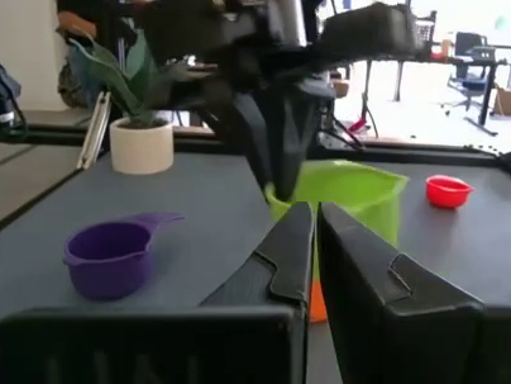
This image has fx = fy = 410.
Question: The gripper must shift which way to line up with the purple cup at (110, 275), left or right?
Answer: left

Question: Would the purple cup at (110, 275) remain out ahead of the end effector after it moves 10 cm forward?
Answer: yep

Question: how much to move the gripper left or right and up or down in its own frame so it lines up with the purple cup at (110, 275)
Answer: 15.9 cm left; 16.3 cm down

